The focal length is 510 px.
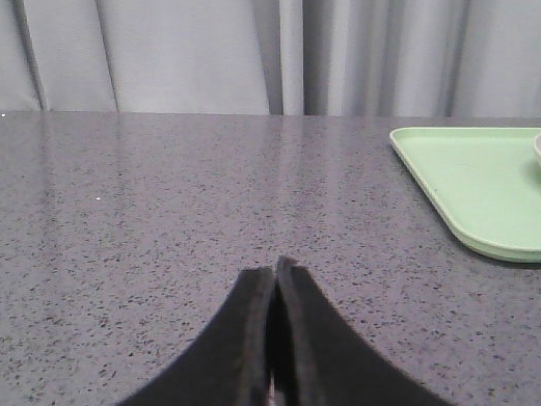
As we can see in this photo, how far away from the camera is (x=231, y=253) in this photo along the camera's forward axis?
12.45 inches

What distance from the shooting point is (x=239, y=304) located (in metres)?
0.100

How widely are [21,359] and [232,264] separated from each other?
119 mm

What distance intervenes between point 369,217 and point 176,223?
136mm

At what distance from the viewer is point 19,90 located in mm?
625

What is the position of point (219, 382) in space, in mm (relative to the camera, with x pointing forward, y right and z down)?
(71, -7, 25)

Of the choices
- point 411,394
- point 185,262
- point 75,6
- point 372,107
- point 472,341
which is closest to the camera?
point 411,394

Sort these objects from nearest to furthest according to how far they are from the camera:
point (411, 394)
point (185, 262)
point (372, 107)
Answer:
point (411, 394) < point (185, 262) < point (372, 107)

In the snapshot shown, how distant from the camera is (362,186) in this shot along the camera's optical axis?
0.418 metres

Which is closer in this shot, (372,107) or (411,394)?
(411,394)

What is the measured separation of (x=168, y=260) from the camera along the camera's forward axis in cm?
31.0

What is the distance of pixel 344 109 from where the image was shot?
0.646m

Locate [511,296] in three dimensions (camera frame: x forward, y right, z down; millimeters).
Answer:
(276, 129, 50)

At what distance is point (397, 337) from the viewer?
0.244 m

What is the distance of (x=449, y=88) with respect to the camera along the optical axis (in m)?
0.656

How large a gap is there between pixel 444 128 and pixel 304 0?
0.742 feet

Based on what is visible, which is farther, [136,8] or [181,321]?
[136,8]

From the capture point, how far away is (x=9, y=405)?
8.18 inches

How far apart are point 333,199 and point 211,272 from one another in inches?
5.30

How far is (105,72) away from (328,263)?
0.432 metres

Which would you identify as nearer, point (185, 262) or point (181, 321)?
point (181, 321)

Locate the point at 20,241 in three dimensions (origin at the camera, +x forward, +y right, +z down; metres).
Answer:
(0.331, -0.160, 0.024)

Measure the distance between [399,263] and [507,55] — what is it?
431mm
